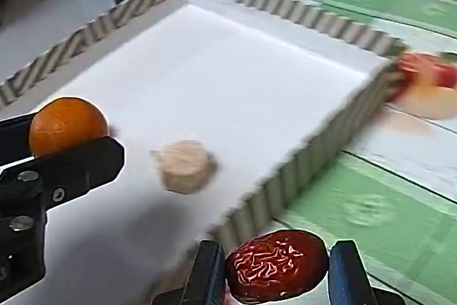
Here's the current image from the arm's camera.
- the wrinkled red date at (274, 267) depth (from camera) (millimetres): 115
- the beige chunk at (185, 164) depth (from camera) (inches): 9.7
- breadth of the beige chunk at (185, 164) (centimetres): 3.1
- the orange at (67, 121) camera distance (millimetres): 163
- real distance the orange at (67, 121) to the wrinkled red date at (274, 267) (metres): 0.102
